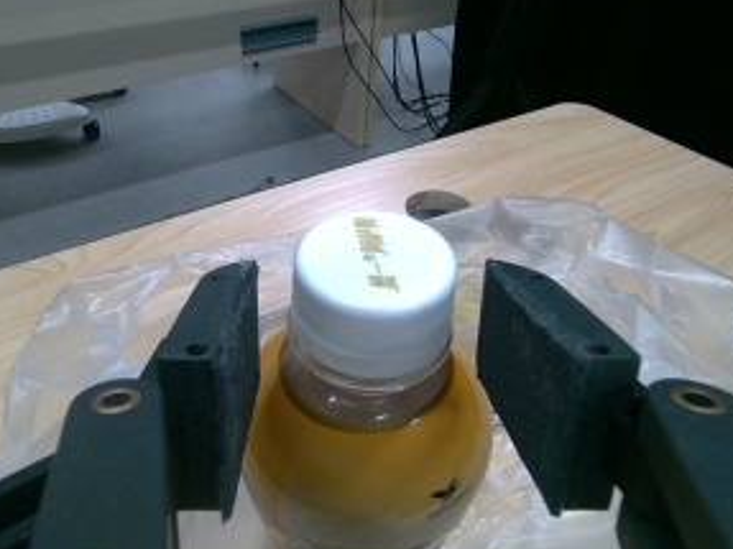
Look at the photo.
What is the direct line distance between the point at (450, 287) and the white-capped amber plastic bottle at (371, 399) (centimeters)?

2.3 centimeters

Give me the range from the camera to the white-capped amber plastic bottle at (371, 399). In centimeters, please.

9.0 centimeters

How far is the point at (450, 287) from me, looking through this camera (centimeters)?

8.4 centimeters

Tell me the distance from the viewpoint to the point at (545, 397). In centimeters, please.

8.2 centimeters

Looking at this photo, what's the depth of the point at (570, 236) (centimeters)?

25.7 centimeters

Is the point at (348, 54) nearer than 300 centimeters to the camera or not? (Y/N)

Y

